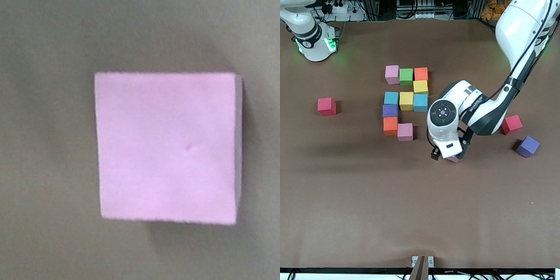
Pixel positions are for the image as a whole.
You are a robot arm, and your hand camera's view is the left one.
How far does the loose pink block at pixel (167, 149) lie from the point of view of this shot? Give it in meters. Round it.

The loose pink block at pixel (167, 149) sits about 0.19 meters away.

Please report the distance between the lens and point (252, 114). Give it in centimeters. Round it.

24 centimeters, roughly.

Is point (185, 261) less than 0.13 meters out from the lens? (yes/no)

no

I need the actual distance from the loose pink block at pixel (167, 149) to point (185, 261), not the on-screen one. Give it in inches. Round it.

The distance is about 4 inches.

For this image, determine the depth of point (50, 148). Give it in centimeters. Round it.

Somewhere near 27 centimeters.

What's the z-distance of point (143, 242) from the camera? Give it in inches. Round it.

About 10 inches from the camera.

